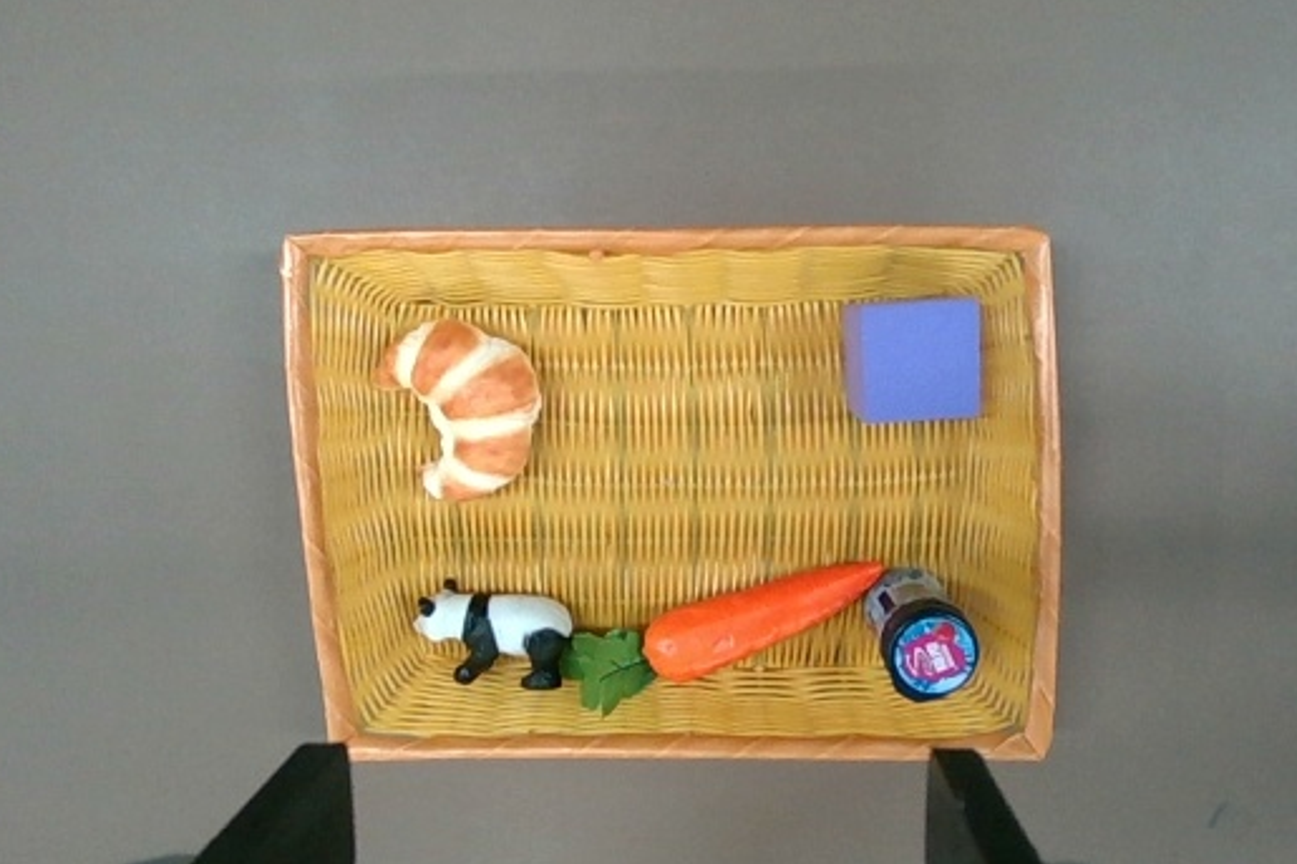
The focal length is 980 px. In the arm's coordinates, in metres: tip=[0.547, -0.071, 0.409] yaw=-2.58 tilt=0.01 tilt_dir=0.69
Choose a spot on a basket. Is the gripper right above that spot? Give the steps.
Basket: pixel (706, 464)
Spot straight below the gripper: (691, 480)
Error right in the picture ≈ 0.009 m
Error up in the picture ≈ 0.009 m
Picture right, in the arm's axes = (cos(yaw), sin(yaw)) = (cos(-2.58), sin(-2.58)) = (-0.846, -0.533)
Picture up, in the arm's axes = (-sin(yaw), cos(yaw)) = (0.533, -0.846)
Move = error right · picture right + error up · picture up = 0.009 · (-0.846, -0.533) + 0.009 · (0.533, -0.846) = (-0.003, -0.012) m
New position = tip + move = (0.547, -0.071) + (-0.003, -0.012) = (0.544, -0.083) m
Length of the move = √((-0.003)² + (-0.012)²) = 0.012 m
Lined up (within 0.02 m)? 0.012 < 0.02, so yes
